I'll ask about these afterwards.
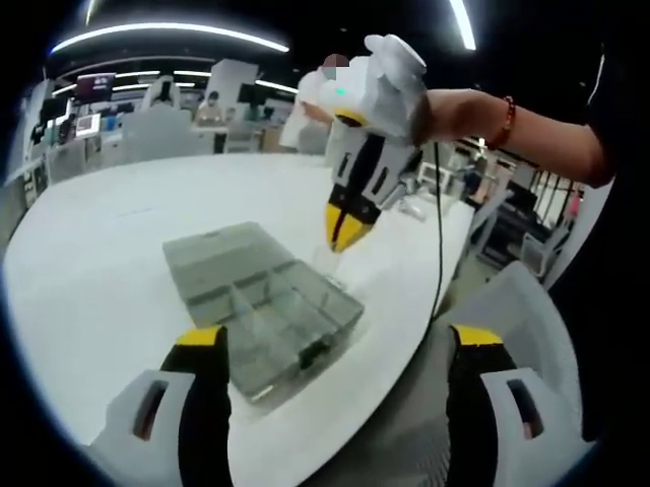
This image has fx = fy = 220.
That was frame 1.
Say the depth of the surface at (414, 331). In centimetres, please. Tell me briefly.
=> 27.8 centimetres or so.
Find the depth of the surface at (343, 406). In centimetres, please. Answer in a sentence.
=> I'd estimate 16.6 centimetres.
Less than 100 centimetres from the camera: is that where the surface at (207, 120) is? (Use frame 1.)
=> no
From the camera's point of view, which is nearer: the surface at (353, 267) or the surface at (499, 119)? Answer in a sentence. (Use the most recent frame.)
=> The surface at (499, 119) sits closer.
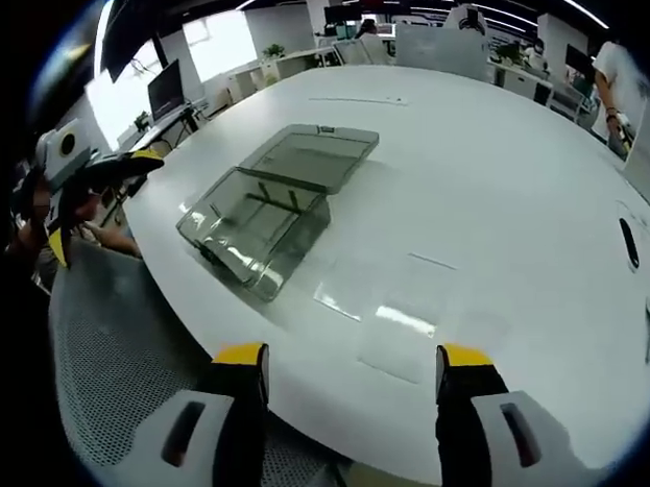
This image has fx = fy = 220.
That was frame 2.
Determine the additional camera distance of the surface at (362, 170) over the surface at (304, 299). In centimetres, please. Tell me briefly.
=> Close to 9.3 centimetres.
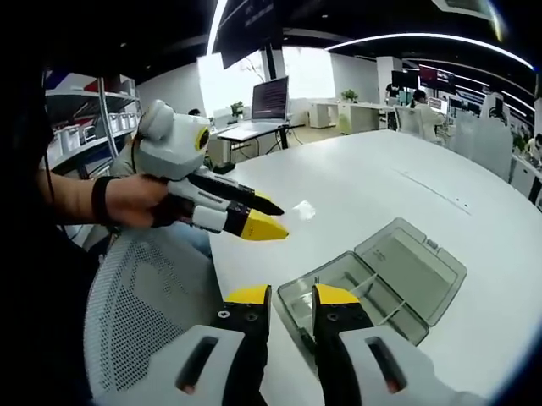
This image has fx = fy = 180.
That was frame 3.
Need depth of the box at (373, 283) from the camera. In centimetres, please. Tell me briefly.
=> Estimated at 19.8 centimetres.
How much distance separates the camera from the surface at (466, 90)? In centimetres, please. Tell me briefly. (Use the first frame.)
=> About 14.9 centimetres.
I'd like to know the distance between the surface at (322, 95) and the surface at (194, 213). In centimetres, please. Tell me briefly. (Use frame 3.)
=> 544.2 centimetres or so.
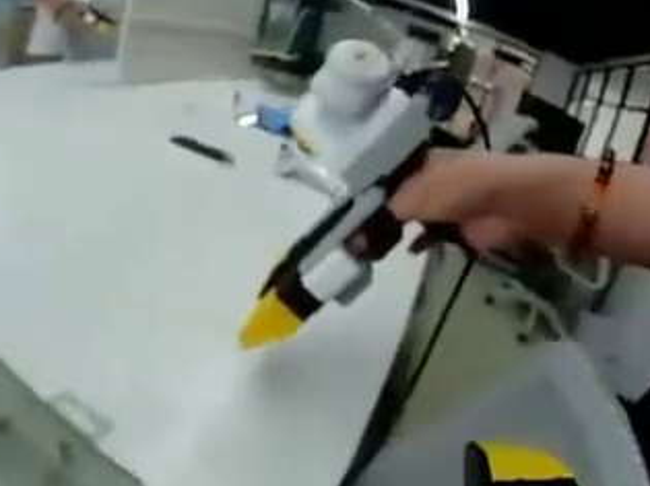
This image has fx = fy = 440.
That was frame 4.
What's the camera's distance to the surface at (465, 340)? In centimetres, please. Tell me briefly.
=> Estimated at 203.0 centimetres.
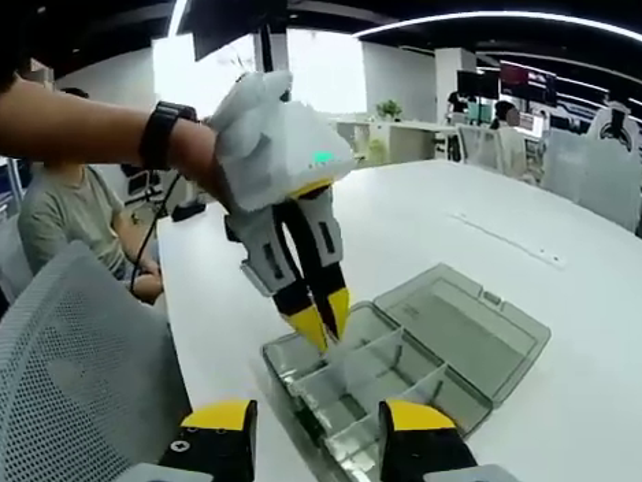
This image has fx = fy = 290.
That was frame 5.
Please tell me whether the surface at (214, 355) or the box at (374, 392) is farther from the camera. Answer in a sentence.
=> It's the surface at (214, 355).
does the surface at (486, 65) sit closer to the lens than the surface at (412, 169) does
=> no
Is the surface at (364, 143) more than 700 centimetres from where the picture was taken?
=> no
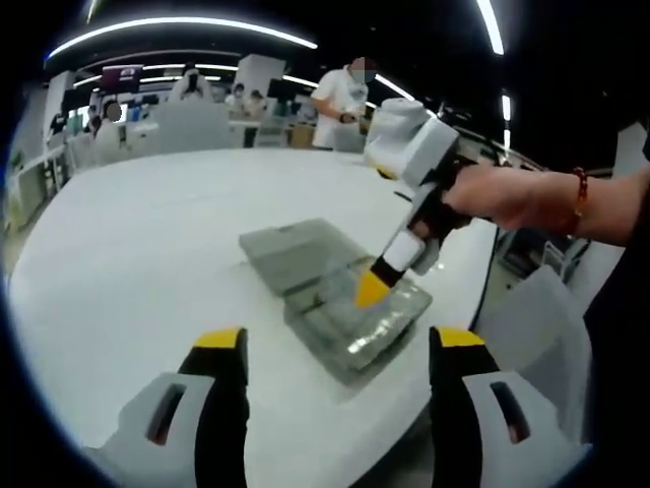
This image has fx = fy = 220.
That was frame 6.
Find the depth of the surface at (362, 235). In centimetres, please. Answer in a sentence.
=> The depth is 47.3 centimetres.
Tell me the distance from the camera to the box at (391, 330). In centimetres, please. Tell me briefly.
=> Close to 20.6 centimetres.
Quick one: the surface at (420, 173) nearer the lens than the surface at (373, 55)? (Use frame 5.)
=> yes
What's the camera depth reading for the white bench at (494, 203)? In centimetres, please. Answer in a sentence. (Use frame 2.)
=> I'd say 20.8 centimetres.
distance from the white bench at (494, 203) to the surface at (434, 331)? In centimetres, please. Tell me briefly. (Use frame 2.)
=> Approximately 18.1 centimetres.
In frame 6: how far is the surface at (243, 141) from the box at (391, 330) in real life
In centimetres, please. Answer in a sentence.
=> They're about 304.1 centimetres apart.
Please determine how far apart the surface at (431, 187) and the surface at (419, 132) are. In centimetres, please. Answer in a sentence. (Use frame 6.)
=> It comes to 4.8 centimetres.
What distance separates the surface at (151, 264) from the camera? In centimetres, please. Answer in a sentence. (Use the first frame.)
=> I'd estimate 24.8 centimetres.
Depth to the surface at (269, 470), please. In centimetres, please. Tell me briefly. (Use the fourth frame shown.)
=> Depth: 24.6 centimetres.
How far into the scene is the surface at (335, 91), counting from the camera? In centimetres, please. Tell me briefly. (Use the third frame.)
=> Looks like 440.4 centimetres.
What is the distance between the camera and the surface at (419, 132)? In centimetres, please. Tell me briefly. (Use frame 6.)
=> Roughly 15.3 centimetres.
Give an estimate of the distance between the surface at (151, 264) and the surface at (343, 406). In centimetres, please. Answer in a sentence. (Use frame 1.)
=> The distance is about 33.6 centimetres.
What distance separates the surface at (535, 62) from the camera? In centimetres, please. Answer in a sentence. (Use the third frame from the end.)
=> The depth is 470.7 centimetres.
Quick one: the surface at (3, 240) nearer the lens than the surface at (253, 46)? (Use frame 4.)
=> yes
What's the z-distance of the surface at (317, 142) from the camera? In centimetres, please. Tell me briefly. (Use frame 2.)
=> 29.8 centimetres.
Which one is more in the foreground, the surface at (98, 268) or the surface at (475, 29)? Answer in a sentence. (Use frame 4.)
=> The surface at (98, 268) is in front.
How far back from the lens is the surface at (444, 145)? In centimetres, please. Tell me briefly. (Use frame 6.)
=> 14.5 centimetres, roughly.
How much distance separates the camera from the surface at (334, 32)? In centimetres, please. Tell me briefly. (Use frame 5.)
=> Somewhere near 437.1 centimetres.
